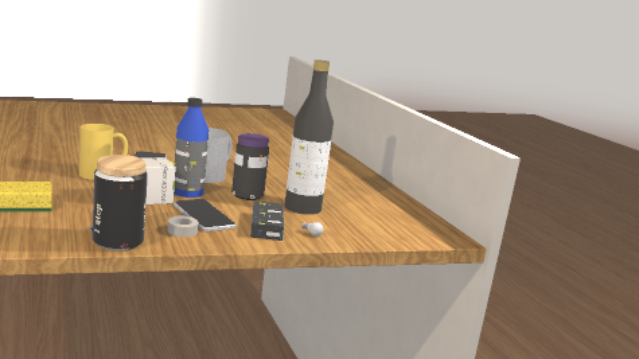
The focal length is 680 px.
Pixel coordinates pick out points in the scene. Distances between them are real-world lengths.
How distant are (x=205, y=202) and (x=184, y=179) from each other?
0.227 feet

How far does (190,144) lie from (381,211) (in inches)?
16.58

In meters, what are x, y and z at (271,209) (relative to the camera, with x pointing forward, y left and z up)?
(1.297, 0.092, -0.056)

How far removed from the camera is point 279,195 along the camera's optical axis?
1.47m

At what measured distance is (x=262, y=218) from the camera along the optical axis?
1.24 m

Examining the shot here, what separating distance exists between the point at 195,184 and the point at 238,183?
0.09 metres

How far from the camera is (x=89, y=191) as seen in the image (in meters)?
1.33

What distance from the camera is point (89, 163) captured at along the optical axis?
1.39m

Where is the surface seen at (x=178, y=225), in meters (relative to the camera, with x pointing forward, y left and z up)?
(1.181, 0.247, -0.081)

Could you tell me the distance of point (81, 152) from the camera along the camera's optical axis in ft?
4.59

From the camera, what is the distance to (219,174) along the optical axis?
1496 mm

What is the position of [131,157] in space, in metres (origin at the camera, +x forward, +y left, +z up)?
(1.106, 0.312, 0.036)

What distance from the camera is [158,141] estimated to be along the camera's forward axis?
1.76 m

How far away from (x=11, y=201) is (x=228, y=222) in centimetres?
39.7

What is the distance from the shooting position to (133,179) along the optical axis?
1.06 meters

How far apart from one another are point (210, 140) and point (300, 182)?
0.24 m

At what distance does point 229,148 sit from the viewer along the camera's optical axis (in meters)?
1.57
